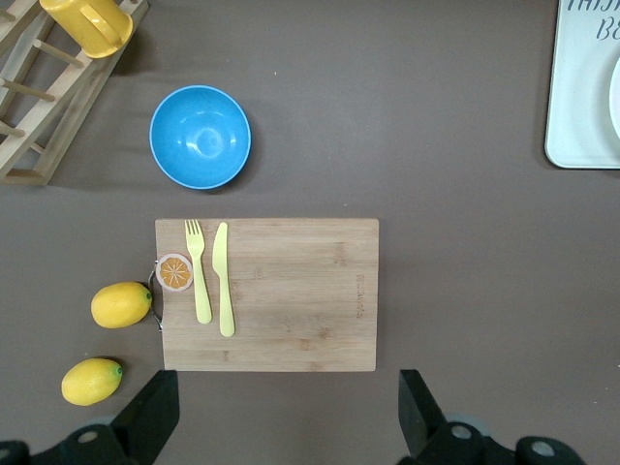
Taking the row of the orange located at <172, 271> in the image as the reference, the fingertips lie below it.
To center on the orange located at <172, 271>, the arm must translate left.
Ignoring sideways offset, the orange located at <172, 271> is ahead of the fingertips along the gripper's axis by 39 cm.
